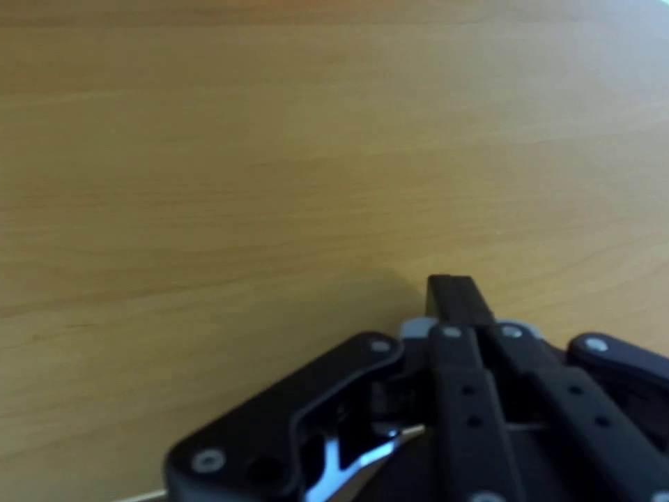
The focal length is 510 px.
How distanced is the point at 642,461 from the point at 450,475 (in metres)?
0.03

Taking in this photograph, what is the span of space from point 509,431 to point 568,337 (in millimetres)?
113

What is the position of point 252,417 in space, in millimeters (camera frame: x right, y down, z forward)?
(-15, 31, 96)

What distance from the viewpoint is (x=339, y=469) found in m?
0.11

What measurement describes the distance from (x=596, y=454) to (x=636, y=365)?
1.57 inches

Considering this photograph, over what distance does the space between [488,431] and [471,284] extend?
0.258 feet

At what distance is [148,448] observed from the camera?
0.494ft

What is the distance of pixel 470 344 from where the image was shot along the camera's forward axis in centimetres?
11.9

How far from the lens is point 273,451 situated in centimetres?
8.9

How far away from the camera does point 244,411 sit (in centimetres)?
9.8

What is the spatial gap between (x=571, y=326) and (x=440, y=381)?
0.12m

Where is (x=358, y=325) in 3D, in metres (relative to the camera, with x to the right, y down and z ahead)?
(0.009, 0.027, 0.184)

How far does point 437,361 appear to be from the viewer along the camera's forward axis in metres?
0.11

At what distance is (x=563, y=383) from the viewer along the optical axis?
0.317 ft

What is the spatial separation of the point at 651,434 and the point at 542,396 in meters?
0.03

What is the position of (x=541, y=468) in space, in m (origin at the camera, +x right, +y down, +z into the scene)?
(0.035, 0.036, 0.084)

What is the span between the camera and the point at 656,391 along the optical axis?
0.10 meters

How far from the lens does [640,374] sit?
106mm
